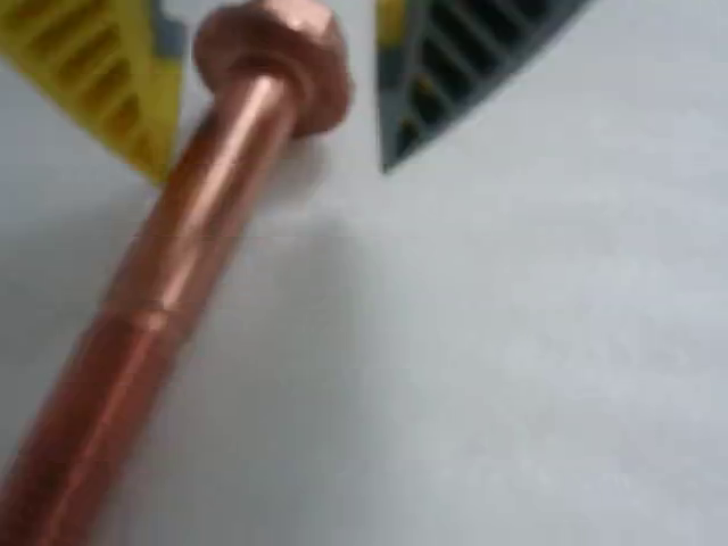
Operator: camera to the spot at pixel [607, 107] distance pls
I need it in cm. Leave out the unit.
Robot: 11.8
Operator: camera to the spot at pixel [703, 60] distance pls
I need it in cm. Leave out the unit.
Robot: 11.3
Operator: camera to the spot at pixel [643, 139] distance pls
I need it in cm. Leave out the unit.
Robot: 12.1
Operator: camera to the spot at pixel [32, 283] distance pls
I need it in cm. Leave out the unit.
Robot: 14.2
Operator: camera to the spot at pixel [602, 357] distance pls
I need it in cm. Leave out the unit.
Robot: 15.5
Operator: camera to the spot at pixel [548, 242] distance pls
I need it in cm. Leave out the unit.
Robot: 13.5
